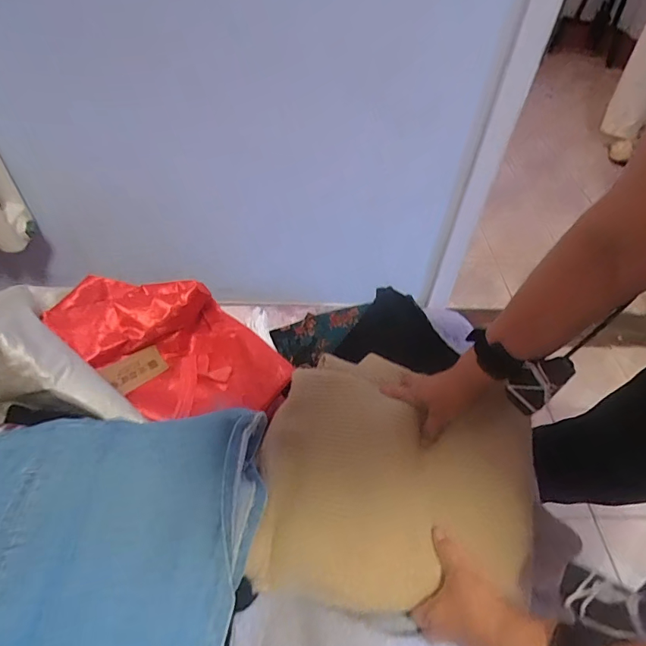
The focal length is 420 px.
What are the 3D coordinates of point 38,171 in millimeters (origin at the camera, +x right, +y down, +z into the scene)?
(-556, -295, 826)

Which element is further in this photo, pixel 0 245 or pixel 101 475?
pixel 0 245

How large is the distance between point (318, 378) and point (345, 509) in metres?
0.184

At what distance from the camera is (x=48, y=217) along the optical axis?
97.2 cm

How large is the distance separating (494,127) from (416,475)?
2.093 feet

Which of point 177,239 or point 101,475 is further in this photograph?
point 177,239

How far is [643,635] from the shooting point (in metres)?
0.302

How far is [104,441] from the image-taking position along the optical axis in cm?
43.8

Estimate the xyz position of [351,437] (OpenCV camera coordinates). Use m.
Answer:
(0.036, 0.147, 0.543)

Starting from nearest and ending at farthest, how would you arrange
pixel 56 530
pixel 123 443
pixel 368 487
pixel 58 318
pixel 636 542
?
pixel 56 530, pixel 123 443, pixel 368 487, pixel 58 318, pixel 636 542

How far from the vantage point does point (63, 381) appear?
50.4 centimetres

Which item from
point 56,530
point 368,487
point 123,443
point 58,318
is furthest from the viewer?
point 58,318

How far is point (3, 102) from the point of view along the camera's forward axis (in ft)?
2.130

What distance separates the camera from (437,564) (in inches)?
17.46

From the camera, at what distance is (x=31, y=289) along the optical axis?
2.150 feet

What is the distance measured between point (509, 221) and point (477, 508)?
1.581 metres

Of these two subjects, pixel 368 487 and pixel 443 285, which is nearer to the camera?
pixel 368 487

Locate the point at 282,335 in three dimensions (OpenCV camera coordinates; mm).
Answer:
(-72, 22, 756)

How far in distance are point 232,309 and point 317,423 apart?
1.122 ft

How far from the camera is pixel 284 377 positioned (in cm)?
64.4

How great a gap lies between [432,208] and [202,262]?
0.673m

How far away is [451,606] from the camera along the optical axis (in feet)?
1.311
